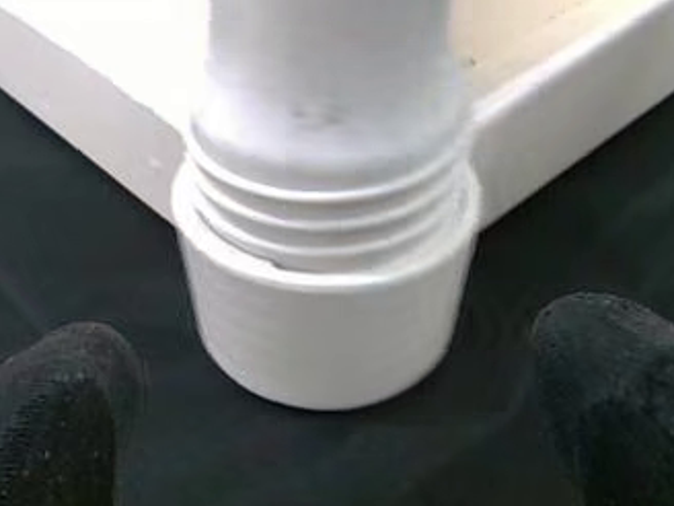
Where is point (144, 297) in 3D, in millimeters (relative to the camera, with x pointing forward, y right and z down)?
(210, -48, 12)

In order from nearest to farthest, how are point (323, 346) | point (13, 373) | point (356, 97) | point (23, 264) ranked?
1. point (13, 373)
2. point (356, 97)
3. point (323, 346)
4. point (23, 264)

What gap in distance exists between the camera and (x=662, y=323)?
8.9cm

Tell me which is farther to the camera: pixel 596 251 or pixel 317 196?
pixel 596 251

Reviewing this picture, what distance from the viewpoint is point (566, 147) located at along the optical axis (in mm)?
227

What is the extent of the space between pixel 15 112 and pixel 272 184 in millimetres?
168

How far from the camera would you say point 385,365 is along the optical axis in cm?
17.5

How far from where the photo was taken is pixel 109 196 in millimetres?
241

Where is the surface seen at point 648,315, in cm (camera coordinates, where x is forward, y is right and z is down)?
(9.2, 3.3, 0.7)

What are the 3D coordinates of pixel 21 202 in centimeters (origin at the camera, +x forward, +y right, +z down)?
(23.9, -9.1, -1.4)

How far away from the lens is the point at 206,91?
0.14 meters

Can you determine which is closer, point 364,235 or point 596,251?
point 364,235

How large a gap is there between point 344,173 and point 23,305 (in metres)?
0.11

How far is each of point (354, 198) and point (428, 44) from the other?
2.8 centimetres

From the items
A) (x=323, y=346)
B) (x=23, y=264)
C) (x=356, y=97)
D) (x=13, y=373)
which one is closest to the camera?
(x=13, y=373)

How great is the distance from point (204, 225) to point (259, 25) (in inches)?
1.80

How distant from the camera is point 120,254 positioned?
0.730ft

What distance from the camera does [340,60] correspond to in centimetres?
12.9

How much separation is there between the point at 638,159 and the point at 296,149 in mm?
149

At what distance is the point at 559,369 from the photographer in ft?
0.30

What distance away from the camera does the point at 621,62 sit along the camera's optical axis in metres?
0.23

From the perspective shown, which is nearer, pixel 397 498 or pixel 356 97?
pixel 356 97

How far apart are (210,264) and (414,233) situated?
0.04 metres
